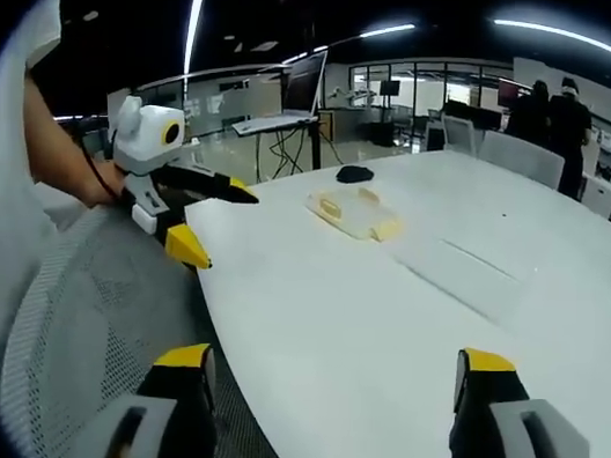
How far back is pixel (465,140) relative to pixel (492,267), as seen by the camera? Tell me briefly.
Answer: The extra depth of pixel (465,140) over pixel (492,267) is 676 mm.
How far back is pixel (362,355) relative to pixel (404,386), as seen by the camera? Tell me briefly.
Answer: The extra depth of pixel (362,355) over pixel (404,386) is 37 mm.
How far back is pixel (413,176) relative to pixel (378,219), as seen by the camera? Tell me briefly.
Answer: The extra depth of pixel (413,176) over pixel (378,219) is 216 mm.
